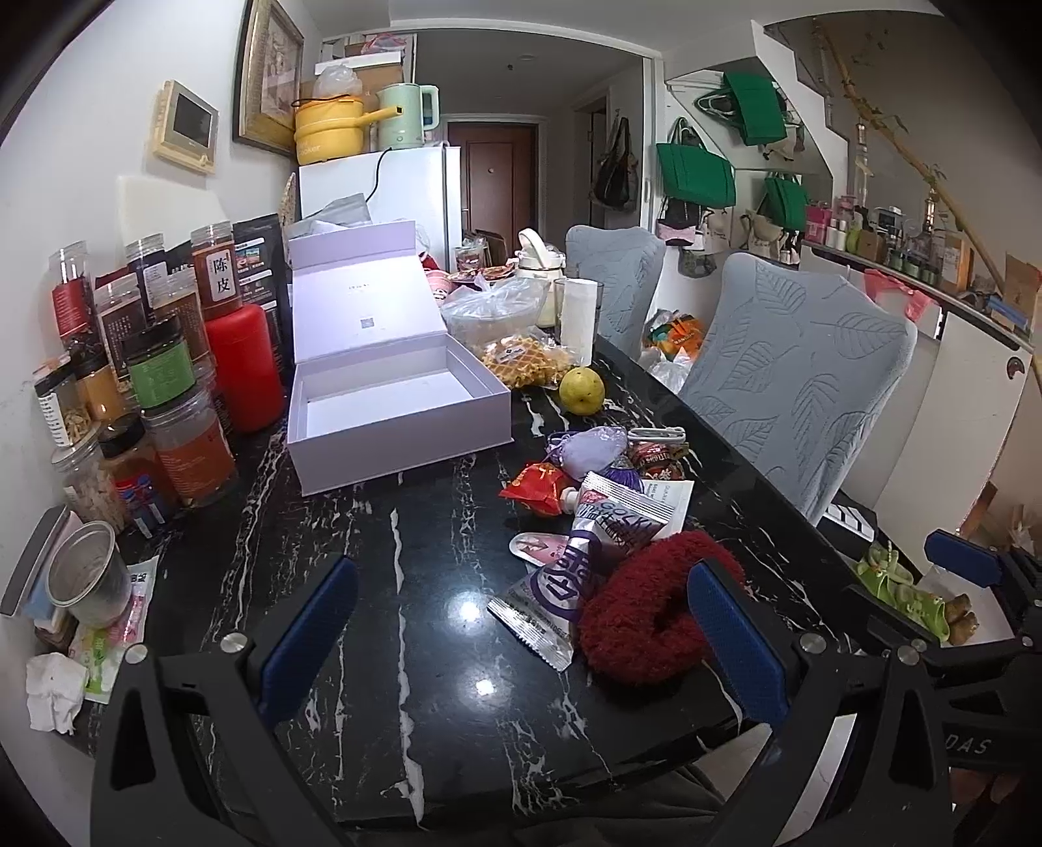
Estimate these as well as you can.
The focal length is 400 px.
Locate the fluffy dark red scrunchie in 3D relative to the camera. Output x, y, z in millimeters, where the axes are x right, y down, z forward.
[65, 88, 189]
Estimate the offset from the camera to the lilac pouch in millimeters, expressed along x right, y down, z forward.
[60, 8, 329]
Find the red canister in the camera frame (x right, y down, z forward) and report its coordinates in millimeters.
[-335, -90, 389]
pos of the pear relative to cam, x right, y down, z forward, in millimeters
[70, -56, 435]
